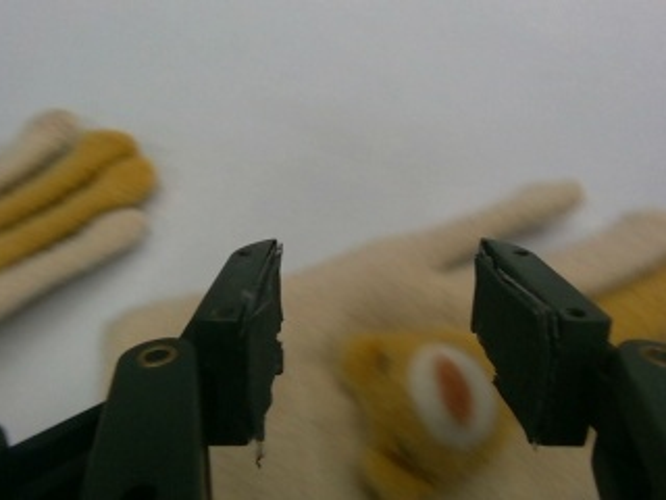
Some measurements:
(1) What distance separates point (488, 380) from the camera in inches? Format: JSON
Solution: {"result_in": 4.2}
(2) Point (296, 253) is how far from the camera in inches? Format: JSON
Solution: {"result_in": 6.4}
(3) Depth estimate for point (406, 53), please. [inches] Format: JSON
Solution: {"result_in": 8.6}
